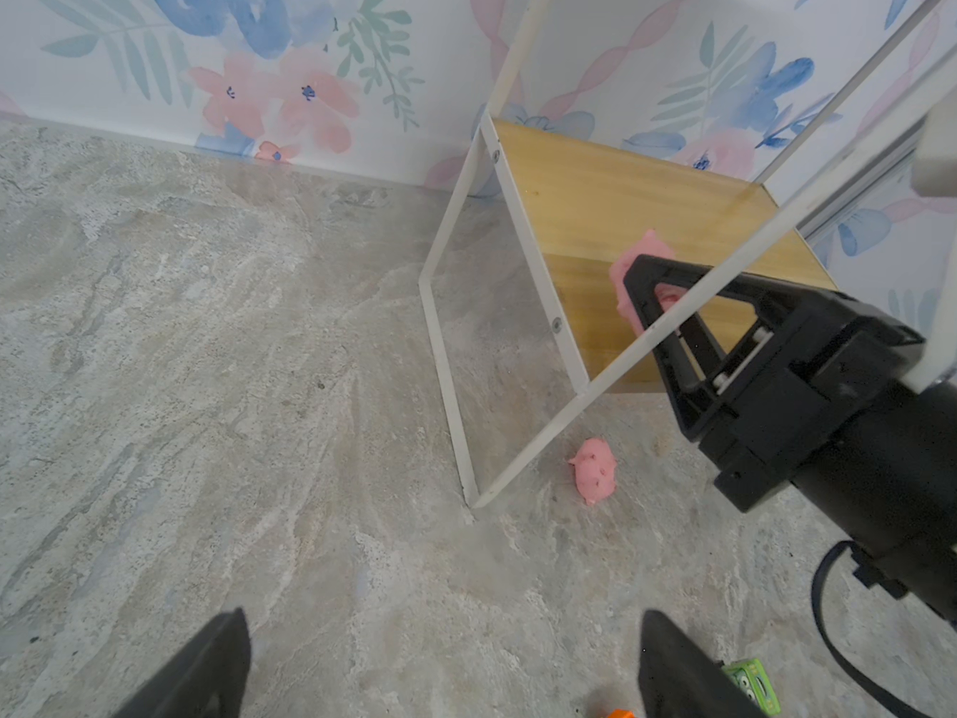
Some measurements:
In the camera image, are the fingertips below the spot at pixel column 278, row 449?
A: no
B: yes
B: yes

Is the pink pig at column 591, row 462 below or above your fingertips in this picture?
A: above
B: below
A: above

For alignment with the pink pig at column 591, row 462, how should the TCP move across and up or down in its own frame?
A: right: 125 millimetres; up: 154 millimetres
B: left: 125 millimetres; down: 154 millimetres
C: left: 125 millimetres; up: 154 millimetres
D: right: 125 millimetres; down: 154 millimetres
D: right: 125 millimetres; down: 154 millimetres

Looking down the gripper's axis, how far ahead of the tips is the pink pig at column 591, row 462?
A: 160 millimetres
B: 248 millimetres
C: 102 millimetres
B: 248 millimetres

